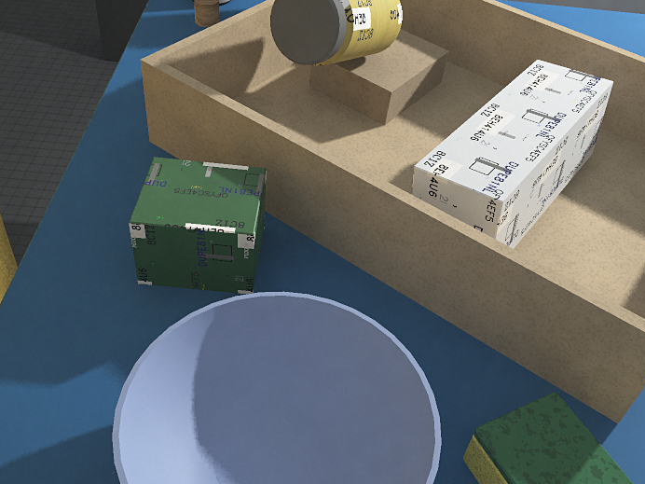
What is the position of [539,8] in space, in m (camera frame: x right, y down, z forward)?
(0.254, -0.274, 0.803)

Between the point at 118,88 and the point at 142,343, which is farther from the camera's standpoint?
the point at 118,88

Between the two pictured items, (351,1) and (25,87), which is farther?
(25,87)

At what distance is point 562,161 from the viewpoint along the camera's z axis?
508mm

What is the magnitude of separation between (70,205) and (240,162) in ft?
0.416

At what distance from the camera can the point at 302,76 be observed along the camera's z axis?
2.127 ft

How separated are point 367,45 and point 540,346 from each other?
277 millimetres

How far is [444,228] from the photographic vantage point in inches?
16.15

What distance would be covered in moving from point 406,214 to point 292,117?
0.694ft

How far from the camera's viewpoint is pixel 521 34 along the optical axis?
62.7 centimetres

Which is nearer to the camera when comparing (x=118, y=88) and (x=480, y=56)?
(x=118, y=88)

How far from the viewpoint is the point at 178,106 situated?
1.680 feet

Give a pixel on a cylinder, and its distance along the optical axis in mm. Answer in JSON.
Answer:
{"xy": [206, 9], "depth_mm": 692}

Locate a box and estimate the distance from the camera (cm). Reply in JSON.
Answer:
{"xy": [515, 151], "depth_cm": 46.6}

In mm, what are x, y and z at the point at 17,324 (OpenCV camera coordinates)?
(-187, 50, 423)

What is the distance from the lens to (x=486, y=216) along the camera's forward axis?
1.436 feet

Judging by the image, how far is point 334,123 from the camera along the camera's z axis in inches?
23.51

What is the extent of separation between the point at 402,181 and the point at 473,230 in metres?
0.150

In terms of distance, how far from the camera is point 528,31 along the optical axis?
621 mm
